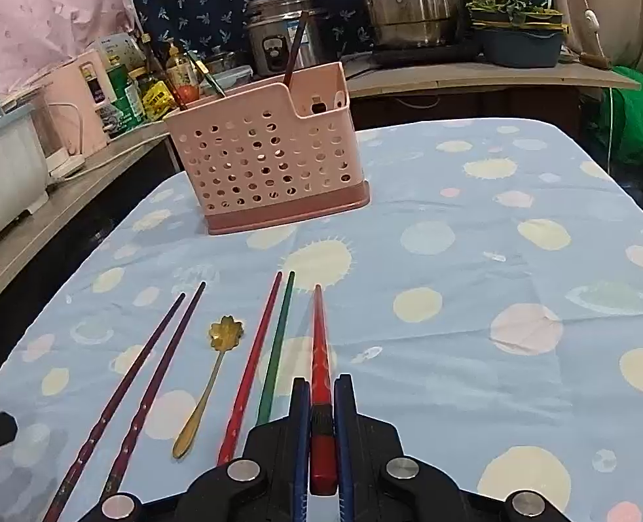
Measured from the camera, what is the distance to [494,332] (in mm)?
240

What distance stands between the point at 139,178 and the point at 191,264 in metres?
0.546

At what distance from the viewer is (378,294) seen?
0.298m

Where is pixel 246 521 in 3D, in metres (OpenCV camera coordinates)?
(-0.014, 0.046, 0.061)

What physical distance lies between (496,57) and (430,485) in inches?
39.53

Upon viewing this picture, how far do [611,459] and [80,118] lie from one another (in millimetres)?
1036

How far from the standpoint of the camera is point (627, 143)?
0.791 m

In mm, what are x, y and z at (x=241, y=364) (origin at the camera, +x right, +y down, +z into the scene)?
(-56, 72, 273)

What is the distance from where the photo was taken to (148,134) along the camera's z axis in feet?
2.600

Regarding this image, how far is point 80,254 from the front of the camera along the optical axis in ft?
2.433

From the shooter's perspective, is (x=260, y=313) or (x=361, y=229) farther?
(x=361, y=229)

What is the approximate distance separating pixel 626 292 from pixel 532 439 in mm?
144

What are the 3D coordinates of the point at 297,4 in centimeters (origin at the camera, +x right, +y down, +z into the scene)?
(-6.7, -71.7, 96.8)

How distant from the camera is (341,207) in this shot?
1.381 feet

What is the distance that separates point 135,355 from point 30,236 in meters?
0.324

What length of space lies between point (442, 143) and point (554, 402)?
1.354 ft

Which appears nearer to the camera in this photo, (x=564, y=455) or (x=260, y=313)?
(x=564, y=455)

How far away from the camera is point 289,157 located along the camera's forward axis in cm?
39.2

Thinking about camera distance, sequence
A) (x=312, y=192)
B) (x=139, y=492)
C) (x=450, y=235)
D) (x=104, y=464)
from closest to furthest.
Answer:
(x=139, y=492)
(x=104, y=464)
(x=450, y=235)
(x=312, y=192)

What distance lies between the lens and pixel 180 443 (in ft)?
0.727

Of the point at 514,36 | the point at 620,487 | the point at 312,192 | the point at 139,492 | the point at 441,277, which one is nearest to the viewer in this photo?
the point at 620,487

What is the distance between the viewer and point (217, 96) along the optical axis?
41.0cm

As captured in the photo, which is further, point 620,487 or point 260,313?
point 260,313
